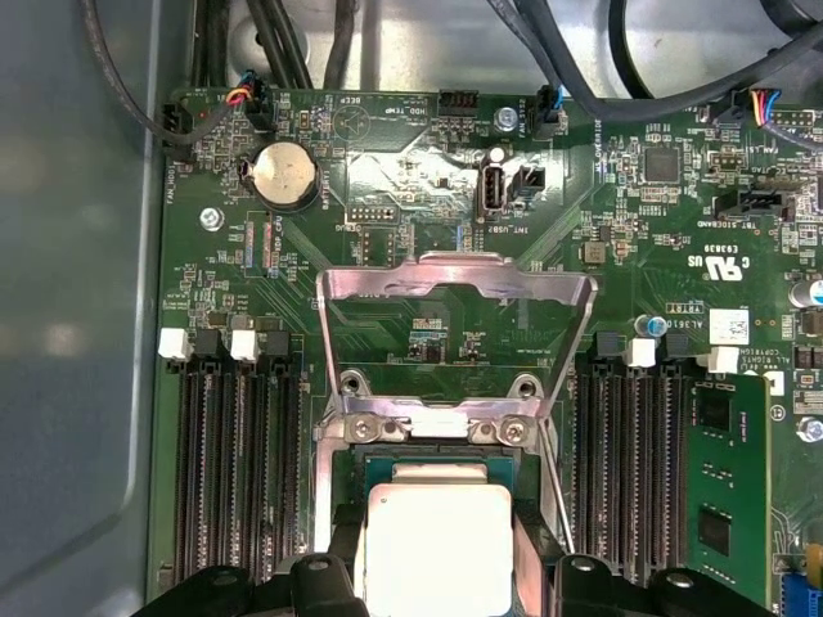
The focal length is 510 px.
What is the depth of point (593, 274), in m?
0.16
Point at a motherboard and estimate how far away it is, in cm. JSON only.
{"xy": [687, 405], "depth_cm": 15.6}
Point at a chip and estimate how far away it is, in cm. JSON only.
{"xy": [661, 160], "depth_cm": 16.6}
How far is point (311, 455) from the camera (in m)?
0.16
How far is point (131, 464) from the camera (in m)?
0.15
